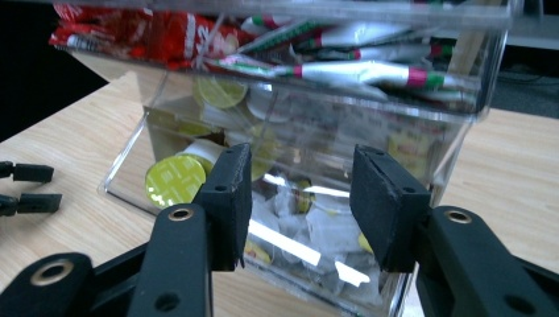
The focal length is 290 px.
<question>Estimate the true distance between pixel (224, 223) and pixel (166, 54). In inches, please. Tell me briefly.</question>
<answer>Close to 4.3 in.</answer>
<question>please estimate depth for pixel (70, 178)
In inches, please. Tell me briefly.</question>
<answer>It's roughly 16.0 in from the lens.</answer>
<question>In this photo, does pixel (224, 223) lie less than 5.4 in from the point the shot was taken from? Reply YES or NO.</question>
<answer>YES.</answer>
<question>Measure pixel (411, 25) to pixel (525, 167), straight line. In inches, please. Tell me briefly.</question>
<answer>It's about 12.3 in.</answer>
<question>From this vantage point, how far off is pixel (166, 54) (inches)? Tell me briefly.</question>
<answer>It's roughly 5.7 in from the lens.</answer>
